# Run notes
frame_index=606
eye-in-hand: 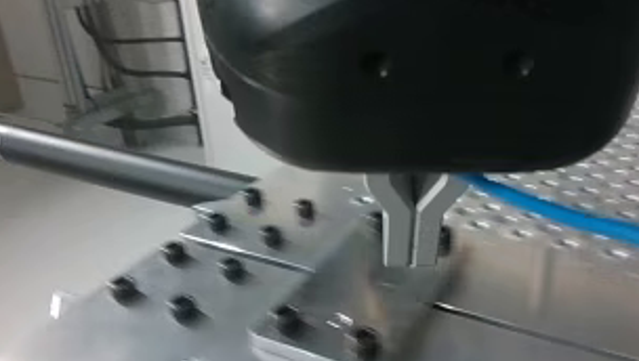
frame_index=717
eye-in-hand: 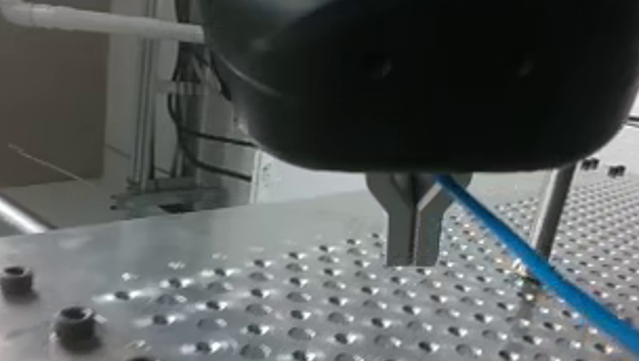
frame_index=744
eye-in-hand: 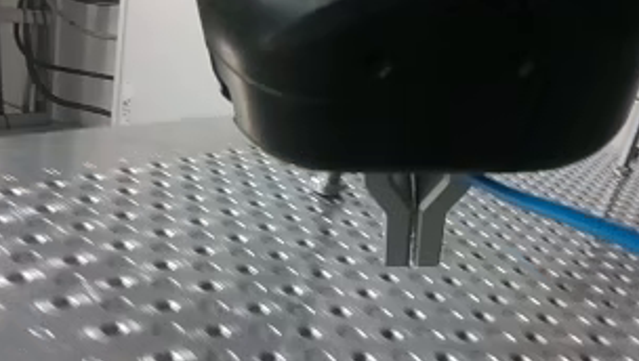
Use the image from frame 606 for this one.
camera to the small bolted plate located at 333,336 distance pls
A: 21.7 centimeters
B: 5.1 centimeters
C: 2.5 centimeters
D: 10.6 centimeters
A
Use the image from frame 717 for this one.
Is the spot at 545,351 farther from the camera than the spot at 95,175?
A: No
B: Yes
A
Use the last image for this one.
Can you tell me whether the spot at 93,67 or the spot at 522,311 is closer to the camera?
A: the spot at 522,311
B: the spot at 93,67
A
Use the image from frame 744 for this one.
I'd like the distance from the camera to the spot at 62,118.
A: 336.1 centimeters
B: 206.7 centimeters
B
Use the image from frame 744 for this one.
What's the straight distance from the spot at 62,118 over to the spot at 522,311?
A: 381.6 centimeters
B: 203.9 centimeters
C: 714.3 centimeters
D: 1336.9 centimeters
B
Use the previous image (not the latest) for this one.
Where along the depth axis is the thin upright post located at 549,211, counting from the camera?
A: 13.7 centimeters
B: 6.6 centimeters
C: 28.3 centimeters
C
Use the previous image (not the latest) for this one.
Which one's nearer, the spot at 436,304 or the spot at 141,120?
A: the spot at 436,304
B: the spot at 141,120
A
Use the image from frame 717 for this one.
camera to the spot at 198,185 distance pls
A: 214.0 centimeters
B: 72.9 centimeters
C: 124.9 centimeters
A
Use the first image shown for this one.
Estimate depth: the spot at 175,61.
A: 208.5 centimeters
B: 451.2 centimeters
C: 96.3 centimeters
A
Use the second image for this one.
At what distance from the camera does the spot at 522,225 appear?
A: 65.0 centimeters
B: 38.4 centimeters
B
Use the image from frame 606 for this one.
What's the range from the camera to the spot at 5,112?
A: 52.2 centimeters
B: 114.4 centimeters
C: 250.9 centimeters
C
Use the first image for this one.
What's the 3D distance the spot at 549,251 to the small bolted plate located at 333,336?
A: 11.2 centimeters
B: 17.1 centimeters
A
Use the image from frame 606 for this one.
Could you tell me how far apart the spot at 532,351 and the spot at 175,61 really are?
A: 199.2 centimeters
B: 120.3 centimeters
A
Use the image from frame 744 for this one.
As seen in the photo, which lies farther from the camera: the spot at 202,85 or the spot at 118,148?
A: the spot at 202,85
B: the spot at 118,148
A
